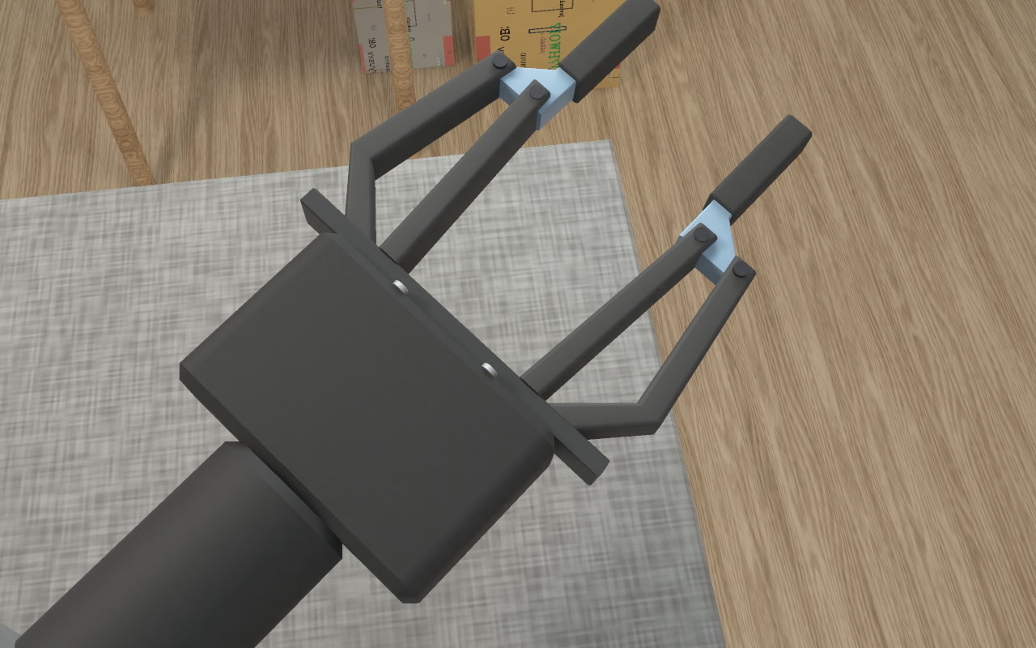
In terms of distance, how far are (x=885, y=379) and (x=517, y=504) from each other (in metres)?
1.166

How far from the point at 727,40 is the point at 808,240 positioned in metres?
0.399

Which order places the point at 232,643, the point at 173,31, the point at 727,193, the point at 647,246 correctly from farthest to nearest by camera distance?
1. the point at 173,31
2. the point at 647,246
3. the point at 727,193
4. the point at 232,643

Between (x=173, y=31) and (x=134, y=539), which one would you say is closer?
(x=134, y=539)

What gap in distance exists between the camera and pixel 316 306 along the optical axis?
318 millimetres

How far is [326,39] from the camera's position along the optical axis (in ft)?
6.051

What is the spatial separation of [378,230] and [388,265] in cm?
17.5

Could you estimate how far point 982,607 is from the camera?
4.380 feet

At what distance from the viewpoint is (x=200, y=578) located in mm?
289

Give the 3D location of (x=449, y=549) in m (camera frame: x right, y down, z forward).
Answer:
(-0.018, 0.058, 0.302)

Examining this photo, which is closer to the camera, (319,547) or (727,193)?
(319,547)

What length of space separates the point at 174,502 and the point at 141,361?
18.0 cm

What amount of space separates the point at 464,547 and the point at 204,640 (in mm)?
68

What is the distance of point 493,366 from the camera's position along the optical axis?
12.72 inches

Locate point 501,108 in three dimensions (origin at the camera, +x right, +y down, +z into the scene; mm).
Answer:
(-25, -324, 1762)

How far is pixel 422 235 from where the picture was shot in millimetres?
334

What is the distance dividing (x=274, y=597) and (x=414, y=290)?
0.091 meters

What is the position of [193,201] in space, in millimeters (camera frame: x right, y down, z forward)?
(-142, -54, 512)

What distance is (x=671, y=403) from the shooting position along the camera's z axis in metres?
0.323

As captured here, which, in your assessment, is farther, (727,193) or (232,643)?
(727,193)

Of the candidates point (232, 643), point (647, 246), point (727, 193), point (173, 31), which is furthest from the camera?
point (173, 31)

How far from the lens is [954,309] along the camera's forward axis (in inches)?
61.33

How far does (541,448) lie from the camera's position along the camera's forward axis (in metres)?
0.311
